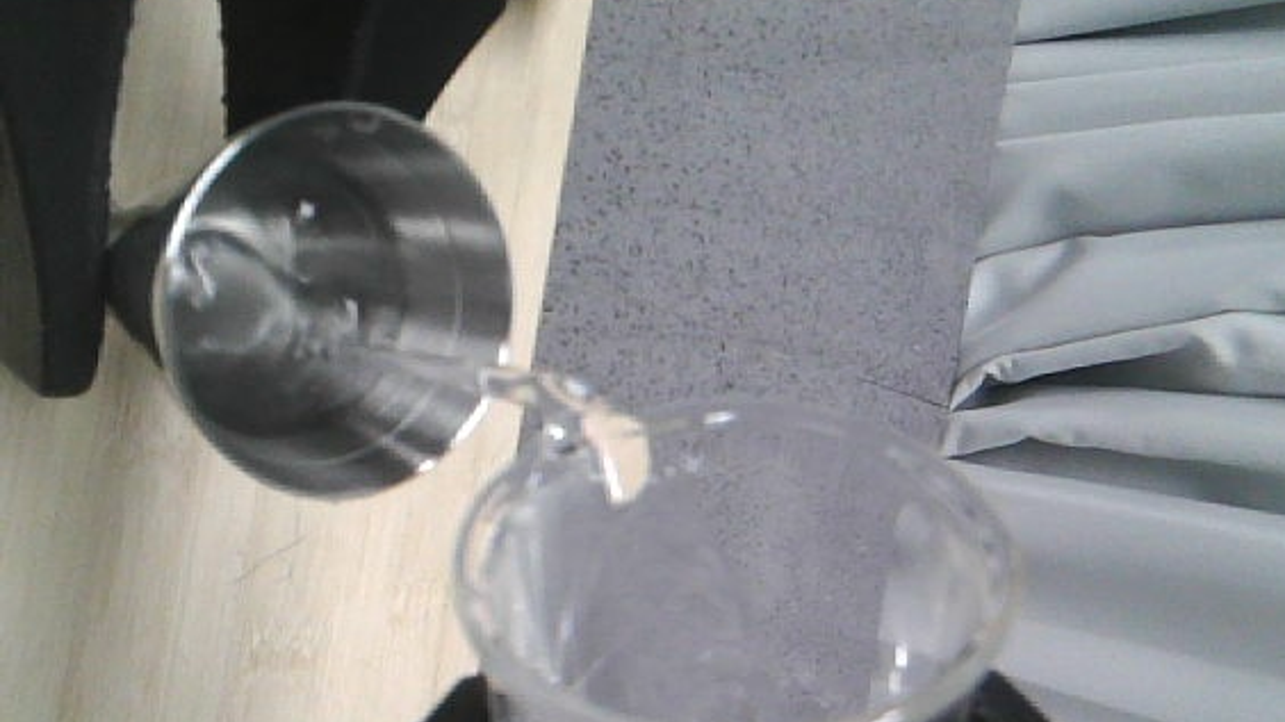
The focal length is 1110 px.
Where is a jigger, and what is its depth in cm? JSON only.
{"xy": [315, 299], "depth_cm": 14.5}
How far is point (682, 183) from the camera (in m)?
0.40
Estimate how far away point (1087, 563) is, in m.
0.56
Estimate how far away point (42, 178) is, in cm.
13.2
